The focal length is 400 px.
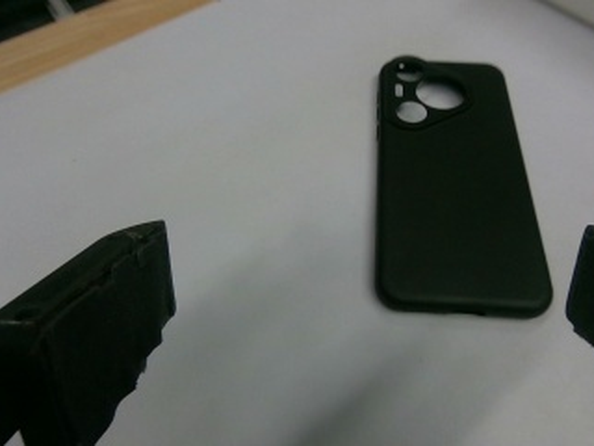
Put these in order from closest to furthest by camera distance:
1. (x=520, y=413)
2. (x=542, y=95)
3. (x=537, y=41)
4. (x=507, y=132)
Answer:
(x=520, y=413) → (x=507, y=132) → (x=542, y=95) → (x=537, y=41)

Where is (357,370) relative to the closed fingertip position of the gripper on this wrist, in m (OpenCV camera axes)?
(0.005, 0.053, 0.053)

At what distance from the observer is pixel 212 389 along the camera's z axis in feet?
0.550

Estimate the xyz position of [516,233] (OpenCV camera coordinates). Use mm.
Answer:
(104, 5, 182)

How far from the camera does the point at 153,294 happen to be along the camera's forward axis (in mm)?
81

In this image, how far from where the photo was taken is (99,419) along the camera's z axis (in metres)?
0.066

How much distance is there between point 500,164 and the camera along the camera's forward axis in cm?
20.2

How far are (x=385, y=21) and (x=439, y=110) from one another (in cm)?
10.8

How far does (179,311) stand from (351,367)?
0.081 m

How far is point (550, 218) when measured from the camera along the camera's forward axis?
0.193 meters

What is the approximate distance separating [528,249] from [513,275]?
17 mm

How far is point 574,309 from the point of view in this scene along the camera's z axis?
0.080 m

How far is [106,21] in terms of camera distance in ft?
1.157

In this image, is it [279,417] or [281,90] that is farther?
[281,90]

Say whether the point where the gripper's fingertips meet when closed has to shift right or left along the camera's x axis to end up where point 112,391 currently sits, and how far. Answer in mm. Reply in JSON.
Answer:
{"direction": "left", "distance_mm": 50}

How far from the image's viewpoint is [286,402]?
16.2 centimetres

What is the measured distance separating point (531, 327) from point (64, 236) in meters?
0.228

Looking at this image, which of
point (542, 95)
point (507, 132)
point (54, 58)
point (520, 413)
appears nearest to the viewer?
point (520, 413)

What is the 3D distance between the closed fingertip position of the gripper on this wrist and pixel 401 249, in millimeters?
76

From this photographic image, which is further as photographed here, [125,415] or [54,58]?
[54,58]

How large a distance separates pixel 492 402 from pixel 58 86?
312 millimetres

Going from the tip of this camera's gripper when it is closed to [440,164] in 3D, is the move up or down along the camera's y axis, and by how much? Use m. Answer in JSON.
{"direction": "up", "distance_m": 0.038}

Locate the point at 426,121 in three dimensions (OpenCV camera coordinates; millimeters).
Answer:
(73, -57, 221)

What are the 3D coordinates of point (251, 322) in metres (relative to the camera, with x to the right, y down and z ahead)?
(-0.020, 0.044, 0.181)

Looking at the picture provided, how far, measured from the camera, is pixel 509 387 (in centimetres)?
15.5

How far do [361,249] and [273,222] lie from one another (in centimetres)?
4.7

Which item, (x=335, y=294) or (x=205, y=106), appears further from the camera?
(x=205, y=106)
